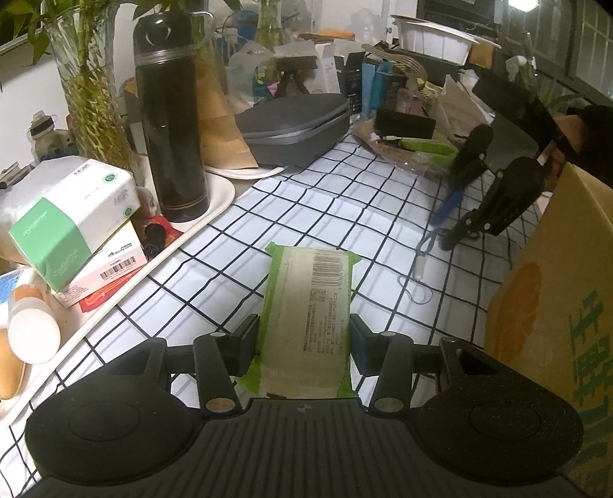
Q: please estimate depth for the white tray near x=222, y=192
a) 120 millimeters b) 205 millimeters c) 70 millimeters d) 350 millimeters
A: d) 350 millimeters
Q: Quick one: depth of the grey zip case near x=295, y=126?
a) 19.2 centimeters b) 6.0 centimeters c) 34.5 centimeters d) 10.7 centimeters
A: c) 34.5 centimeters
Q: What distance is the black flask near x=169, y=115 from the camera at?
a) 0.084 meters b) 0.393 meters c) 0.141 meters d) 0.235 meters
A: d) 0.235 meters
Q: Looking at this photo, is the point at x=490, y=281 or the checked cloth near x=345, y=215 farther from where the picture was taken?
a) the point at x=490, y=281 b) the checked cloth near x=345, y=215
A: b) the checked cloth near x=345, y=215
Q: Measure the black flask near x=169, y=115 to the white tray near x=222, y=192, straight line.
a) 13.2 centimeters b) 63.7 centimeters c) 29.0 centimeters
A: a) 13.2 centimeters
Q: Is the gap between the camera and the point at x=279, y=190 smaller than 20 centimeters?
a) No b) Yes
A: a) No
